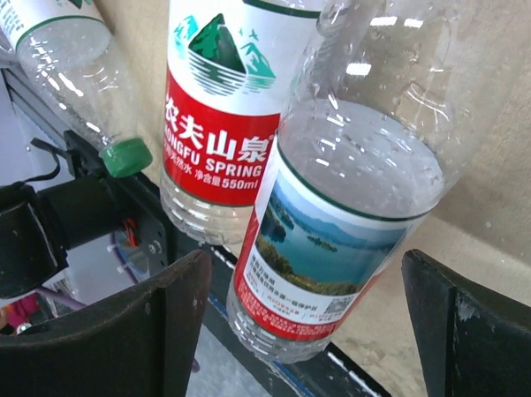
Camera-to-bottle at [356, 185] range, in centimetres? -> roughly 11.2 centimeters
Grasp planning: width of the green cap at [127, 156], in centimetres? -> roughly 3.2 centimeters
